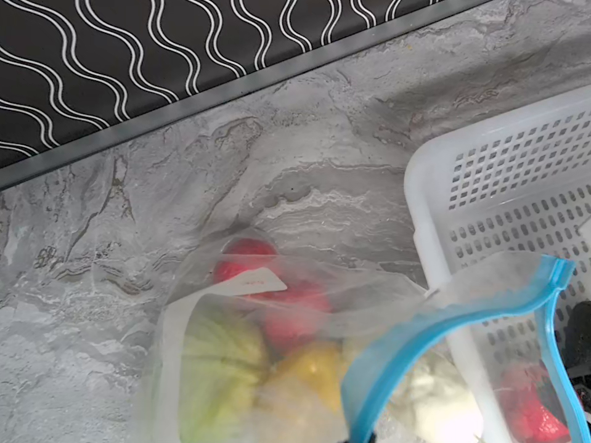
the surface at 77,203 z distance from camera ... 468 mm
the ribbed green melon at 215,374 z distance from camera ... 311 mm
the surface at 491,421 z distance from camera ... 245 mm
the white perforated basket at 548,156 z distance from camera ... 337 mm
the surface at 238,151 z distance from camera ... 453 mm
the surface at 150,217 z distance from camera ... 449 mm
